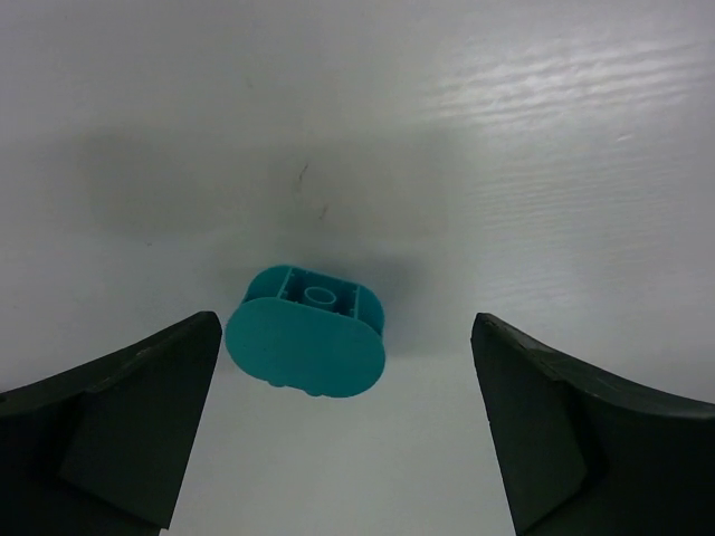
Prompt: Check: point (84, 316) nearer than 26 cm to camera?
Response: yes

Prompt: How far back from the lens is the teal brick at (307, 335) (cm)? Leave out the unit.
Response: 16.5

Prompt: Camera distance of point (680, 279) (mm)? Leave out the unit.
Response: 181

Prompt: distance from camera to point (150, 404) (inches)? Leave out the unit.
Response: 4.1

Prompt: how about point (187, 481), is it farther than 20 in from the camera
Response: no

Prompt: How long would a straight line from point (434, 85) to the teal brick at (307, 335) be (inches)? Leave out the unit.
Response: 4.0

